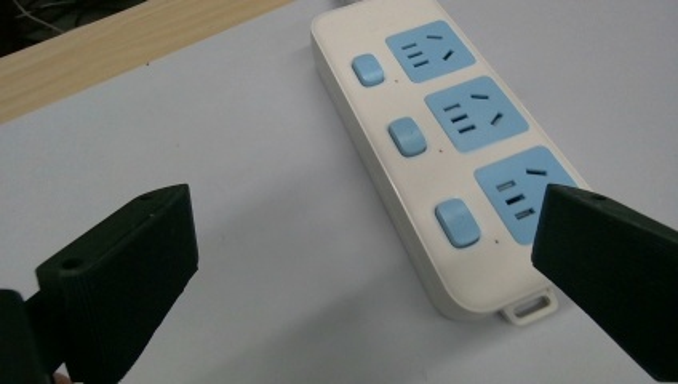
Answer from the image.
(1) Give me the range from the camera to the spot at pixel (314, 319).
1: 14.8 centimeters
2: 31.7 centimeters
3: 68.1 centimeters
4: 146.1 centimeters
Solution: 1
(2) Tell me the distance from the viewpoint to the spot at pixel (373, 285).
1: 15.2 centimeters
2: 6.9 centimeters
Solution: 1
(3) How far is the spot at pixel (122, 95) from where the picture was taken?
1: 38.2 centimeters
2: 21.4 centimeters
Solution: 2
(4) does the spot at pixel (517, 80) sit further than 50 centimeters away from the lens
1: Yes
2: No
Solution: 2
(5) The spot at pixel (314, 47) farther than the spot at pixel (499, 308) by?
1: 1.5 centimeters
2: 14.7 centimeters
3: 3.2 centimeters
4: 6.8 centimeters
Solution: 4
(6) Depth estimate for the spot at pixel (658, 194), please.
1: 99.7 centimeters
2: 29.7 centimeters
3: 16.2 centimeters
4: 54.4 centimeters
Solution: 3
